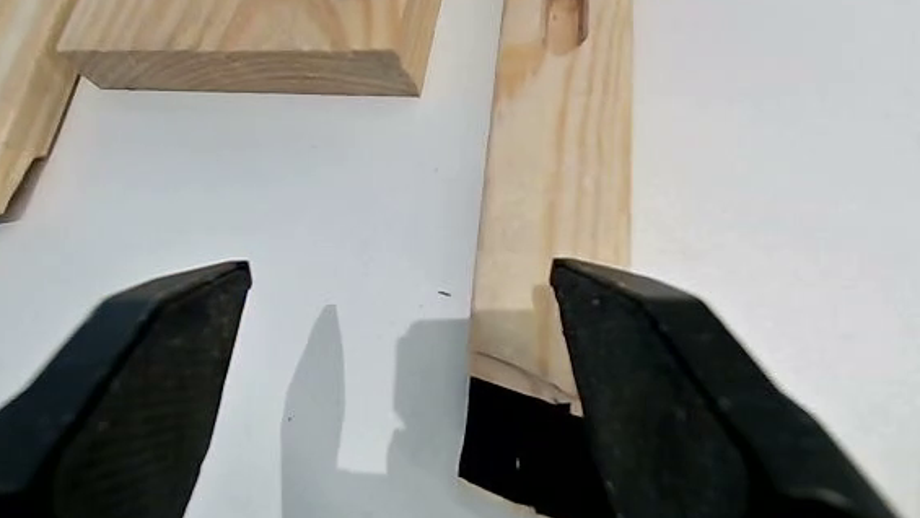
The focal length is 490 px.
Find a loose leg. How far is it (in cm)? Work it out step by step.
Position in the image: (554, 134)
Edges: (487, 161), (628, 174)
Size in pixels = √((628 − 487)² + (174 − 161)²) = 142 px
Real size ≈ 3.5 cm
Distance from the camera = focal length × real size / size in pixels = 490 × 3.5 / 142 = 12.1 cm
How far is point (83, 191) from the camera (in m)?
0.195
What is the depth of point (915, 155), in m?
0.125
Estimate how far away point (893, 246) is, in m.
0.120
